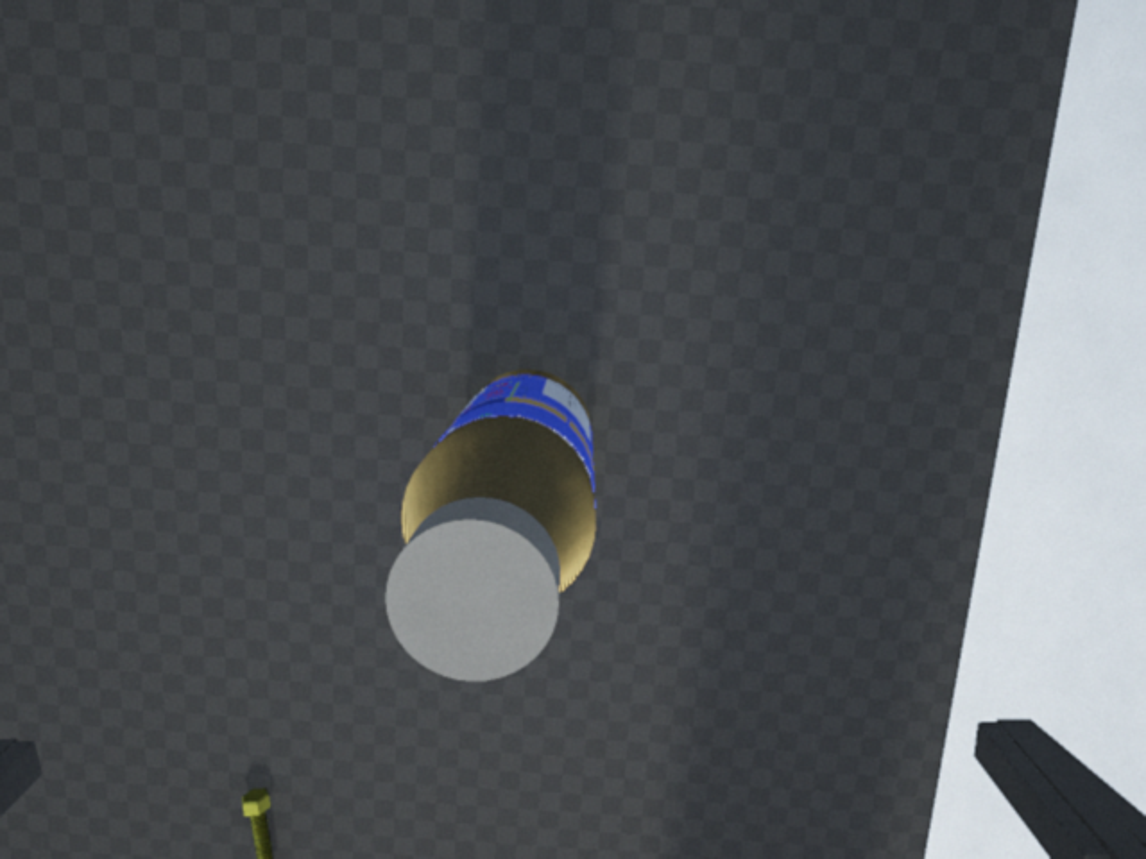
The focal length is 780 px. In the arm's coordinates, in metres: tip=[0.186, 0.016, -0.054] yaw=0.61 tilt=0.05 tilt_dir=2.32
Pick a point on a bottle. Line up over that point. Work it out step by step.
Bottle: at (486, 543)
Where the gripper would land: (529, 591)
Error right in the picture ≈ -0.007 m
Error up in the picture ≈ 0.010 m
Picture right, in the arm's axes = (cos(yaw), sin(yaw)) = (cos(0.61), sin(0.61)) = (0.820, 0.573)
Picture up, in the arm's axes = (-sin(yaw), cos(yaw)) = (-0.573, 0.820)
Move = error right * picture right + error up * picture up = -0.007 * (0.820, 0.573) + 0.010 * (-0.573, 0.820) = (-0.011, 0.004) m
Goal = tip + move = (0.186, 0.016) + (-0.011, 0.004) = (0.175, 0.020) m
Distance to move = sqrt((-0.011)^2 + 0.004^2) = 0.012 m
Already lined up (within 0.02 m)? 0.012 < 0.02, so yes
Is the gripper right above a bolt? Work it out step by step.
Bolt: at (258, 820)
Where the gripper would land: (529, 591)
Error right in the picture ≈ -0.119 m
Error up in the picture ≈ -0.150 m
Picture right, in the arm's axes = (cos(yaw), sin(yaw)) = (cos(0.61), sin(0.61)) = (0.820, 0.573)
Picture up, in the arm's axes = (-sin(yaw), cos(yaw)) = (-0.573, 0.820)
Move = error right * picture right + error up * picture up = -0.119 * (0.820, 0.573) + (-0.150) * (-0.573, 0.820) = (-0.012, -0.191) m
Goal = tip + move = (0.186, 0.016) + (-0.012, -0.191) = (0.174, -0.175) m
Distance to move = sqrt((-0.012)^2 + (-0.191)^2) = 0.191 m
Lined up (within 0.02 m)? 0.191 >= 0.02, so no
